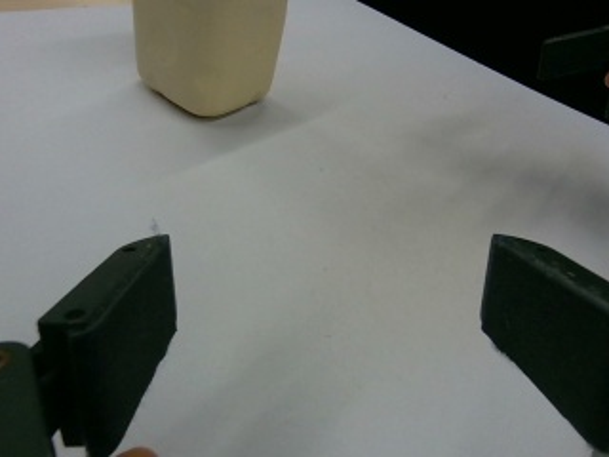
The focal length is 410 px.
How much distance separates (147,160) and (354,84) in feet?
0.773

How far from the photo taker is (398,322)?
212mm

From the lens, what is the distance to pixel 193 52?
25.9cm

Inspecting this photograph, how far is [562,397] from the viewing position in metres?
0.076

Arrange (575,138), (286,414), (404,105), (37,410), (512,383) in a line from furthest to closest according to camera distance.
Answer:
1. (575,138)
2. (404,105)
3. (512,383)
4. (286,414)
5. (37,410)

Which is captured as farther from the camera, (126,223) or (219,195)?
(219,195)

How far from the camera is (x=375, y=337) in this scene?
0.201 meters

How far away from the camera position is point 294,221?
246 millimetres

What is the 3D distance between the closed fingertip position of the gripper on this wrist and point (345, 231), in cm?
13.9

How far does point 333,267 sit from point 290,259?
0.081 feet

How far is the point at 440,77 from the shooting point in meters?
0.483

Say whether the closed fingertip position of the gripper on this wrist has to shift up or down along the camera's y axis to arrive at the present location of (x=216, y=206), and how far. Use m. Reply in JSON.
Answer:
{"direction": "up", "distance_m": 0.020}

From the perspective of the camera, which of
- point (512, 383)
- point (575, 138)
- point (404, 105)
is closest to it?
point (512, 383)

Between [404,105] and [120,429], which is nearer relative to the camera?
[120,429]

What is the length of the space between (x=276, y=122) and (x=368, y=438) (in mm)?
234

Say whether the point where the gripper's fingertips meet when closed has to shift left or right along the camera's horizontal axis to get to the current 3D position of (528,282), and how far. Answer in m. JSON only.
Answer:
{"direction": "right", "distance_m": 0.036}

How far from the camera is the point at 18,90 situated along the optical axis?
0.272 metres

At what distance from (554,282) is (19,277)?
19.8cm

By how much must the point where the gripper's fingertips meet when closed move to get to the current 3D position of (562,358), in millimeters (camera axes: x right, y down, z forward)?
(40, 16, -38)

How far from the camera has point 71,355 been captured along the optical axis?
0.202 ft

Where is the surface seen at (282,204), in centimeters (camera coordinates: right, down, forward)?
(-1.4, -1.5, 25.4)

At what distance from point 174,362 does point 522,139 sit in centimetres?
38.7

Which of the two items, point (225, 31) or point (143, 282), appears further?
point (225, 31)

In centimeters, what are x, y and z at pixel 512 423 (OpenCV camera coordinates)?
(9.4, 8.8, 18.6)

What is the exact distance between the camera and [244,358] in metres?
0.177

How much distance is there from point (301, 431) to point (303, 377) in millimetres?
22

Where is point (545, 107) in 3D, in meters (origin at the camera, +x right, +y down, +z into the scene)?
(0.285, -0.143, 0.492)
